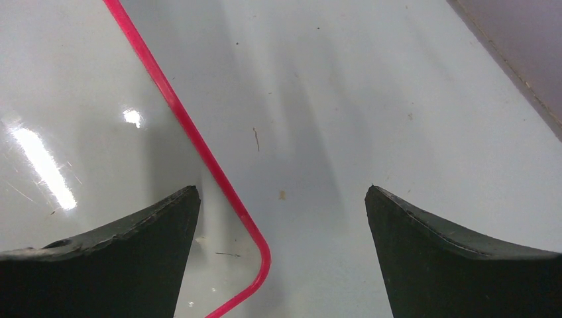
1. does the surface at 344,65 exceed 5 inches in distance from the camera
Yep.
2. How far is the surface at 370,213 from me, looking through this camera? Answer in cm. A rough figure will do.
15 centimetres.
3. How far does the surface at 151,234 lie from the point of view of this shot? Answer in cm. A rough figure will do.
That's 10 centimetres.
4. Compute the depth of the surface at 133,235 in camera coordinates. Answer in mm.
Its depth is about 85 millimetres.
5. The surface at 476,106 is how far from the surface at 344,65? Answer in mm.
~127 millimetres
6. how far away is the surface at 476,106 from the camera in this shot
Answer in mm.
Estimated at 253 millimetres.
